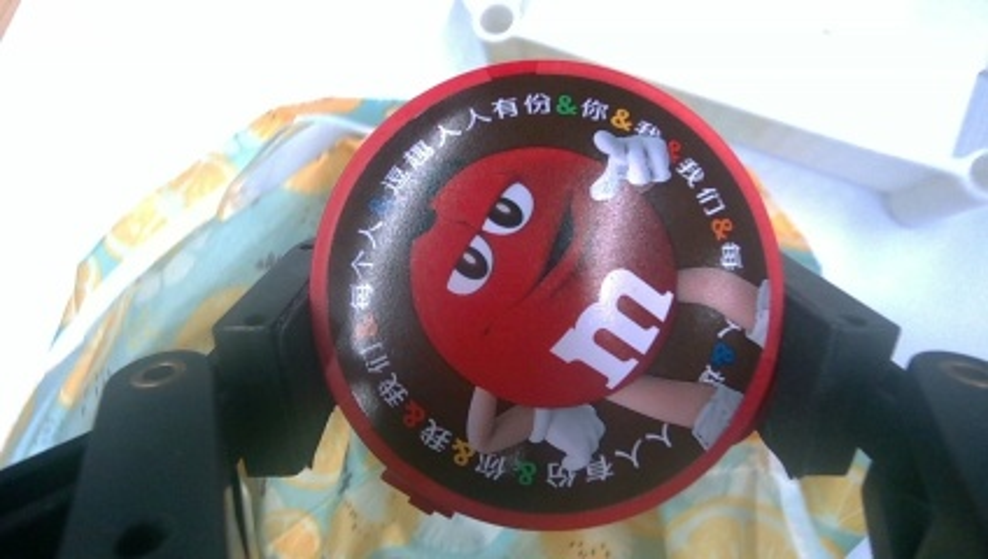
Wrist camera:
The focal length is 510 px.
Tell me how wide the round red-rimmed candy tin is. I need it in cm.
7 centimetres

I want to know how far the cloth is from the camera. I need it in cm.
16 centimetres

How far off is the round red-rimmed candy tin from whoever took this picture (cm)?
8 centimetres

